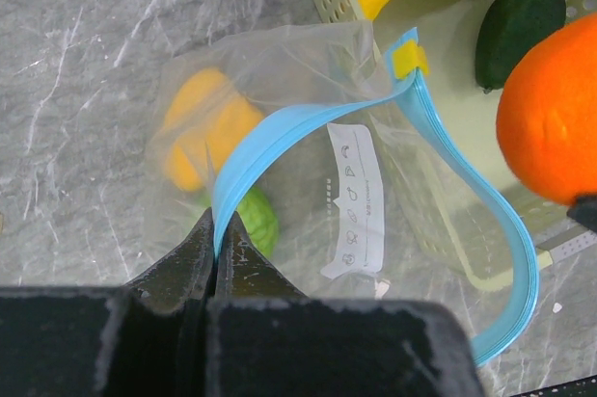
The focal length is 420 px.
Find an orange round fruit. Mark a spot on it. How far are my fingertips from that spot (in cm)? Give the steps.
Where the fingertips would meet: pixel (223, 217), depth ~ 14.9 cm
Orange round fruit: pixel (575, 98), depth ~ 13.8 cm
Ahead = object depth - fingertip depth = 13.8 - 14.9 = -1.1 cm
Right of the fingertips ~ 11.8 cm
Down from the fingertips ~ -4.1 cm
Straight-line distance = sqrt(ahead**2 + right**2 + down**2) = sqrt((-1.1)**2 + 11.8**2 + (-4.1)**2) = 12.5 cm
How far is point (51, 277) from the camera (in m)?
0.351
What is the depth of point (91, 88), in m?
0.354
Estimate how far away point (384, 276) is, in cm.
37.9
